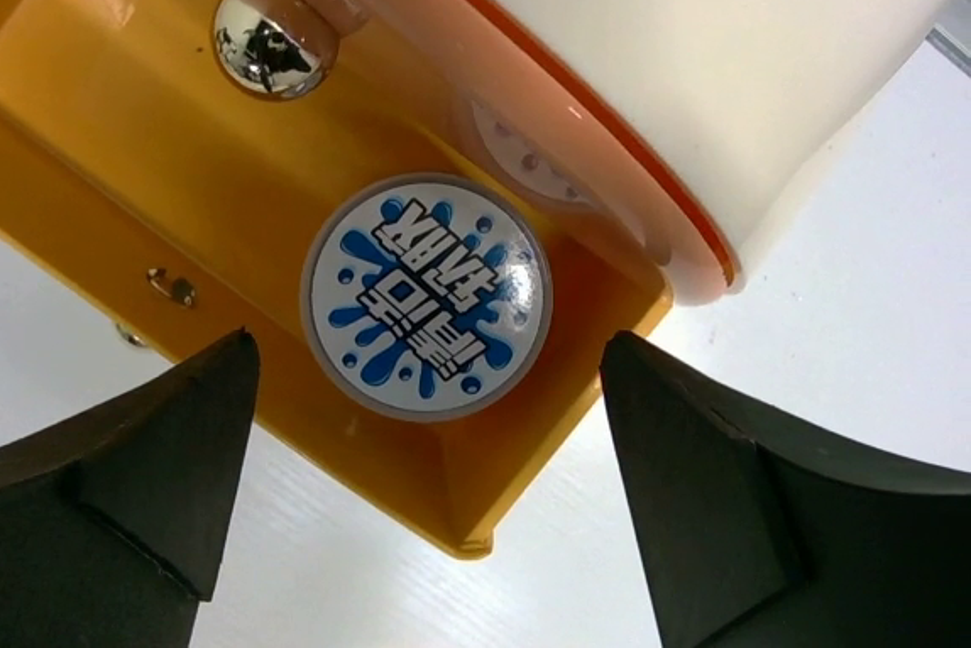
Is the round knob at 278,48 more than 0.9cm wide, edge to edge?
yes

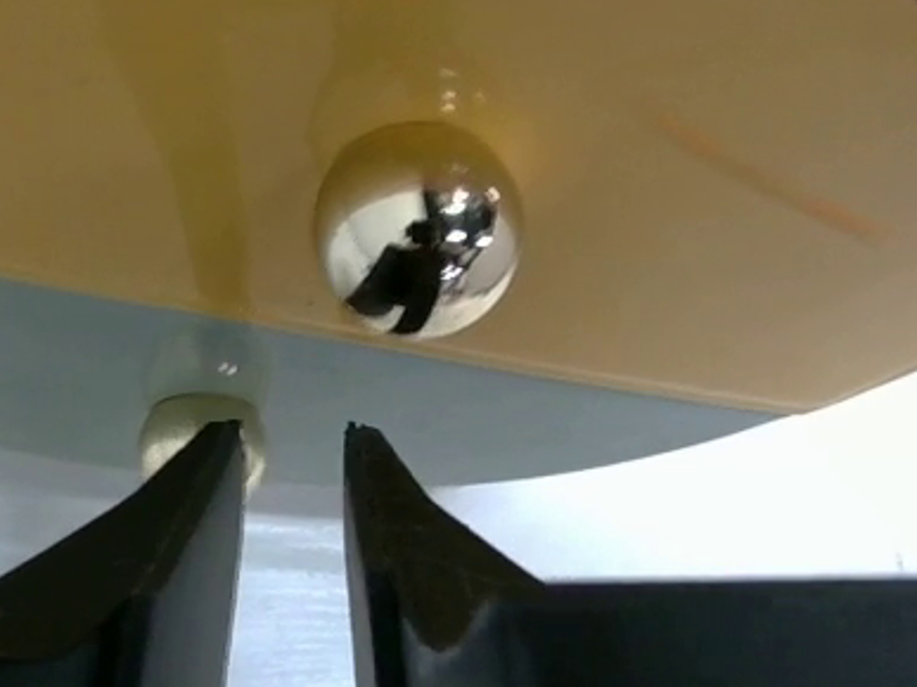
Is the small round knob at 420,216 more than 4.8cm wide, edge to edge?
no

